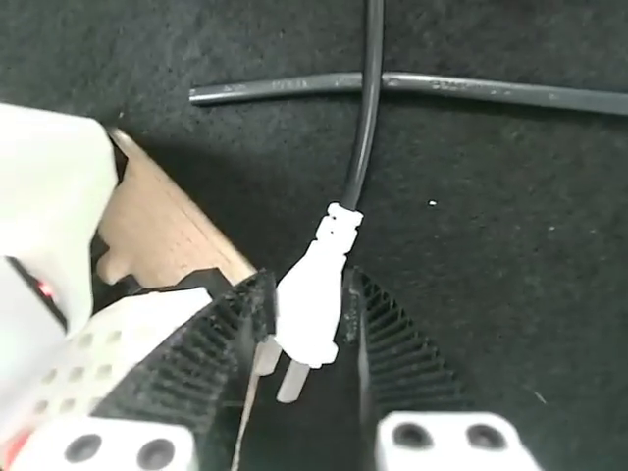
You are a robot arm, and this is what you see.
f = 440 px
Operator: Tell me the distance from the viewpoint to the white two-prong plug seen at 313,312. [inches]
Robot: About 4.9 inches.
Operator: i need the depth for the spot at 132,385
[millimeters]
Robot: About 89 millimeters.
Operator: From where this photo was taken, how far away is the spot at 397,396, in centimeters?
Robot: About 8.7 centimeters.
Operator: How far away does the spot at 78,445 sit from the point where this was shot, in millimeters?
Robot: About 74 millimeters.
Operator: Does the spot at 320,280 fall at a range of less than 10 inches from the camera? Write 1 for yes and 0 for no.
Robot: 1
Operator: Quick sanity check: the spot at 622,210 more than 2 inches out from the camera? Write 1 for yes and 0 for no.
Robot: 1
